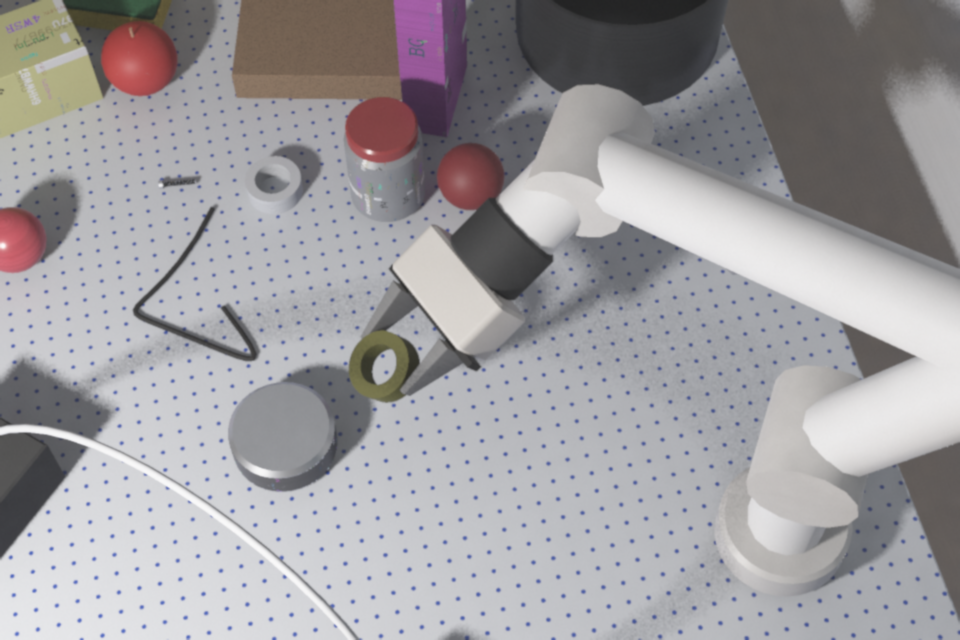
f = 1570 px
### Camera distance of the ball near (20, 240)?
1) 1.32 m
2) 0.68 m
1

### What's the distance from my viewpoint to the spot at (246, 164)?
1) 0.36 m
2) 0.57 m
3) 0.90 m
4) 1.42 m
4

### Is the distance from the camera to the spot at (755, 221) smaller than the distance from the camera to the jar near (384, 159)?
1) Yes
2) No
1

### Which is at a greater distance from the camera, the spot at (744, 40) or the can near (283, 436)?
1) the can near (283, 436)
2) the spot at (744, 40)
2

